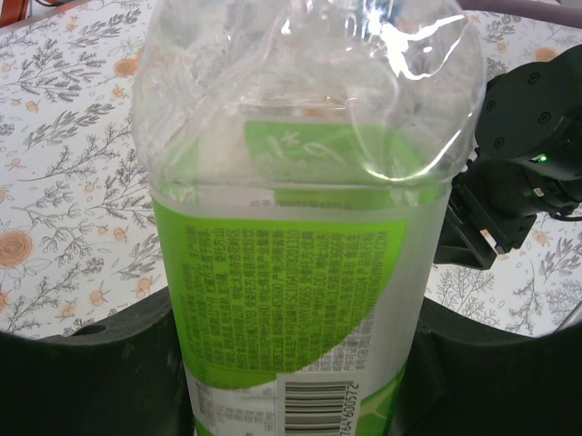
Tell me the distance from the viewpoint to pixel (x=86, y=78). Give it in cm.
Approx. 44.7 centimetres.
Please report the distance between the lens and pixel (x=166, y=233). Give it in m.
Approx. 0.060 metres.
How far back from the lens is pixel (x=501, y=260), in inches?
Approx. 16.5 inches.
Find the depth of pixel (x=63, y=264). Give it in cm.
Approx. 36.6 centimetres.
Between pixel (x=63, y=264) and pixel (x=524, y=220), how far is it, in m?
Approx. 0.448 metres.
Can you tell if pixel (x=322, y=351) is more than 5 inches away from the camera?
No.
